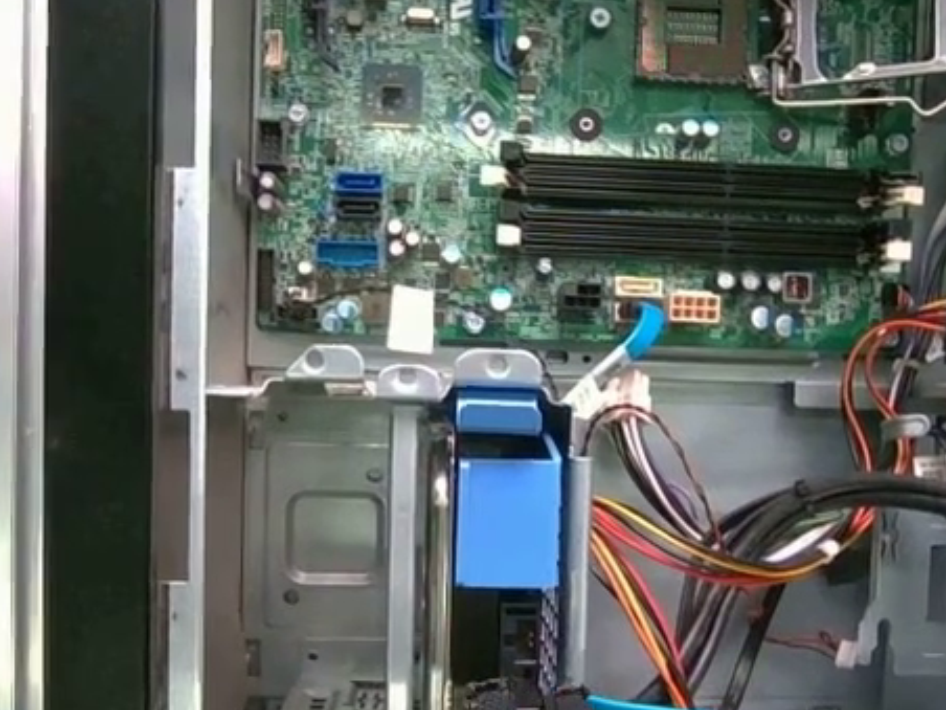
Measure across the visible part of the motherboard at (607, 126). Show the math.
Real size ~ 24.3 cm
Endpoints: (257, 119), (910, 133)
Size in pixels = sqrt((910 - 257)**2 + (133 - 119)**2) = 653 px
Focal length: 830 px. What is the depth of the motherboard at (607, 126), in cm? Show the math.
Distance = focal length * real size / size in pixels = 830 * 24.3 / 653 = 30.9 cm
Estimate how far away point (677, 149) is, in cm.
30.7
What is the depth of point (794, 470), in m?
0.33
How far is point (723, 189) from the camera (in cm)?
30.5
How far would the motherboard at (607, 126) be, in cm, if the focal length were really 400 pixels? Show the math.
Distance = focal length * real size / size in pixels = 400 * 24.3 / 653 = 14.9 cm
